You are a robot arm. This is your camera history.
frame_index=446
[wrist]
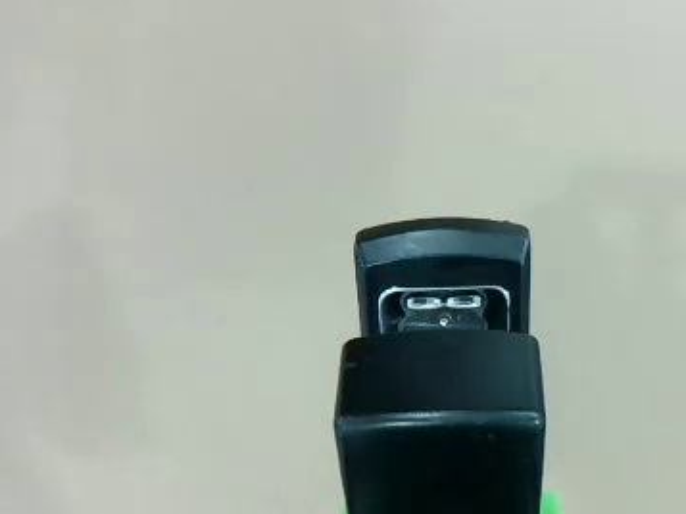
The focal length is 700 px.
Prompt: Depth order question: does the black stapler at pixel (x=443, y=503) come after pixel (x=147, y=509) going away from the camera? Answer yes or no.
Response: No.

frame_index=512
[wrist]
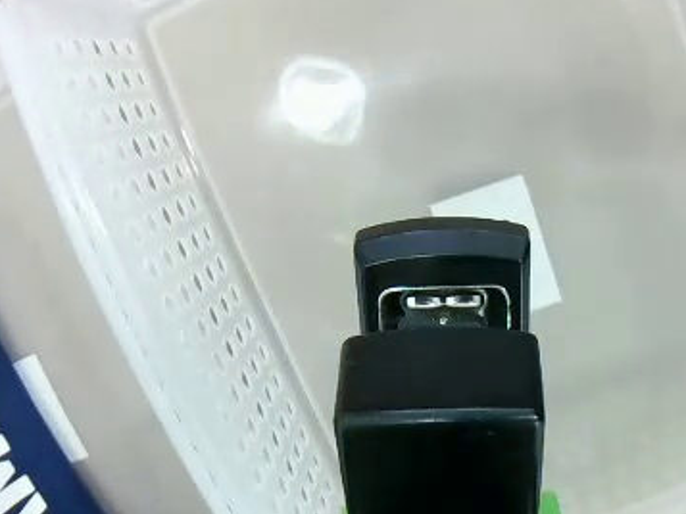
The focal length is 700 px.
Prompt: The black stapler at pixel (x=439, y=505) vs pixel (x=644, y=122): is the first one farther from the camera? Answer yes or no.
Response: No.

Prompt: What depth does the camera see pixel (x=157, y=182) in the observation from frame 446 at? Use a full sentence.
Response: Looking through the camera, pixel (x=157, y=182) in the observation from frame 446 is about 13.4 inches away.

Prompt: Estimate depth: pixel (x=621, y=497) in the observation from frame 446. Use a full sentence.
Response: The camera is separated from pixel (x=621, y=497) in the observation from frame 446 by 12.3 inches.

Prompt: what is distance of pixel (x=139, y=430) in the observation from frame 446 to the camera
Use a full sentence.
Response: The camera is separated from pixel (x=139, y=430) in the observation from frame 446 by 13.5 inches.

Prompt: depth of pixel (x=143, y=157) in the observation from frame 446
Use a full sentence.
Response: The range from the camera to pixel (x=143, y=157) in the observation from frame 446 is 13.4 inches.

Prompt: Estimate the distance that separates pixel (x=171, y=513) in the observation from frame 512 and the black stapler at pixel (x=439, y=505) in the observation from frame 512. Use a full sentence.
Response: The black stapler at pixel (x=439, y=505) in the observation from frame 512 lies at a distance from pixel (x=171, y=513) in the observation from frame 512 of about 9.0 inches.

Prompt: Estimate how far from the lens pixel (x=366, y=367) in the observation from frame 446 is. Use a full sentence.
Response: Pixel (x=366, y=367) in the observation from frame 446 is at a depth of 3.8 inches.

